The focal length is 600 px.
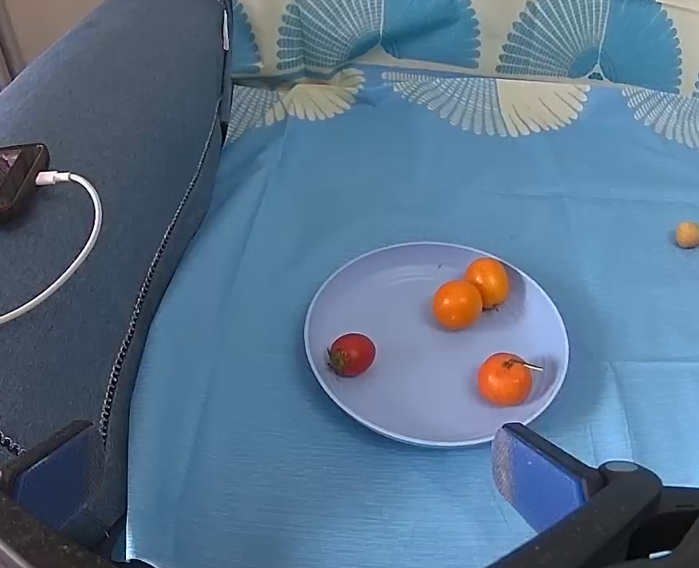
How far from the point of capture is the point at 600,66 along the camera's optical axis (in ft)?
2.259

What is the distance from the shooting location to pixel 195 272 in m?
0.466

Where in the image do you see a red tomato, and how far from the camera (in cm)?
(351, 352), 40.4 cm

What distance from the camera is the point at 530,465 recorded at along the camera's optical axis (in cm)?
12.6

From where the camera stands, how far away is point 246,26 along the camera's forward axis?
666 millimetres

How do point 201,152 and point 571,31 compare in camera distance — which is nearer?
point 201,152

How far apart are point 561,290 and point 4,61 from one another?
3.130 feet

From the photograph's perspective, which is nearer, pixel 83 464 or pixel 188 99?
pixel 83 464

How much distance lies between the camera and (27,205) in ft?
1.083

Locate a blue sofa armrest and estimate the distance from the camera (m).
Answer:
(62,196), 0.345 m

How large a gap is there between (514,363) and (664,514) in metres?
0.312

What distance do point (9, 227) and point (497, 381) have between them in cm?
32.4

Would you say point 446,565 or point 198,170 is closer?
point 446,565

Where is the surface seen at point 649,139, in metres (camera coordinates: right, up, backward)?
(0.359, 0.169, -0.633)

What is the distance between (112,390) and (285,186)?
0.912 feet

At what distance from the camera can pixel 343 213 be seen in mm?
547

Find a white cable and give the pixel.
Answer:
[43, 297]

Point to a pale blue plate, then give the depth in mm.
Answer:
(399, 413), 391 mm

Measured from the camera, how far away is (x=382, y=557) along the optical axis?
12.79 inches

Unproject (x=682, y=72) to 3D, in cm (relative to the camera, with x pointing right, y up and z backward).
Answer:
(45.4, 28.2, -68.0)

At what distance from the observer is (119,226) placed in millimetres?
399
